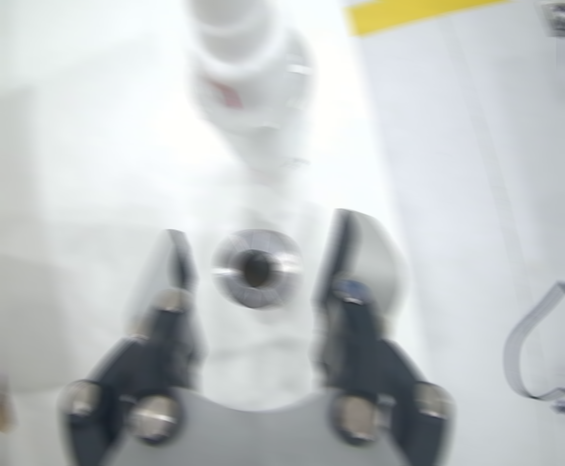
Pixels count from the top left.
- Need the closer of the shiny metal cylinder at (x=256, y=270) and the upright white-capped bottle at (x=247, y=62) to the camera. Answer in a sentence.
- When the shiny metal cylinder at (x=256, y=270) and the upright white-capped bottle at (x=247, y=62) are compared by distance to the camera, the closer is the upright white-capped bottle.
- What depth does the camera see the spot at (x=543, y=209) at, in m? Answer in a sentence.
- The scene depth at the spot at (x=543, y=209) is 0.731 meters.
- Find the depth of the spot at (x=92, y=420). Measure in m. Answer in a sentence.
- The spot at (x=92, y=420) sits 0.063 meters from the camera.
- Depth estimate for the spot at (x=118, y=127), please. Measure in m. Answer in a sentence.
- Seen from the camera, the spot at (x=118, y=127) lies at a depth of 0.185 meters.
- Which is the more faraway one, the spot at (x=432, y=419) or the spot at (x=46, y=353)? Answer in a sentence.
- Checking the spot at (x=432, y=419) against the spot at (x=46, y=353), the farther from the camera turns out to be the spot at (x=46, y=353).
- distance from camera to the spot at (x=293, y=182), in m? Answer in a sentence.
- From the viewpoint of this photo, the spot at (x=293, y=182) is 0.182 meters away.
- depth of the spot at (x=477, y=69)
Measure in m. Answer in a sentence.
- Looking through the camera, the spot at (x=477, y=69) is about 0.745 meters away.
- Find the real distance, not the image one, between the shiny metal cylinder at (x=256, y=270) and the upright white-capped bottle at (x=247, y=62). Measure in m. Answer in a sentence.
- The shiny metal cylinder at (x=256, y=270) and the upright white-capped bottle at (x=247, y=62) are 0.092 meters apart.
